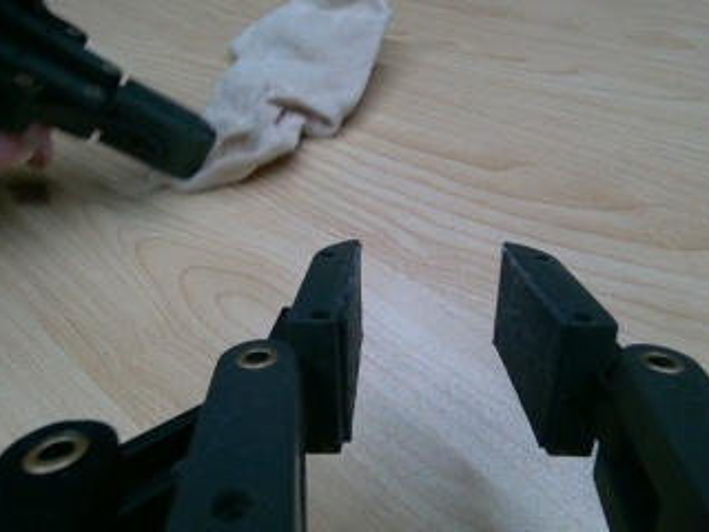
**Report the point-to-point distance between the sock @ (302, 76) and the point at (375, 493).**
8.2 inches

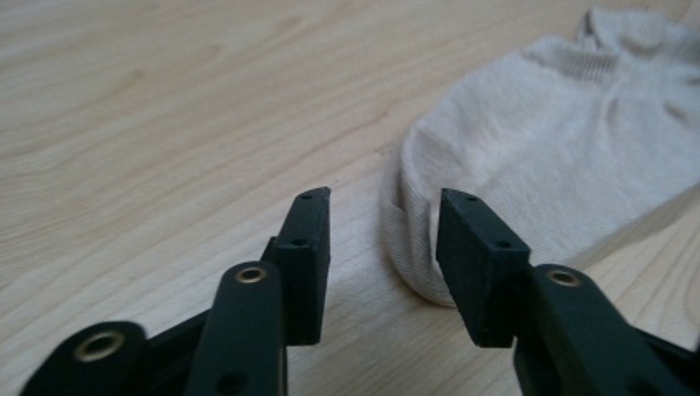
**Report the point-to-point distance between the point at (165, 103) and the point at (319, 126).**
3.1 inches

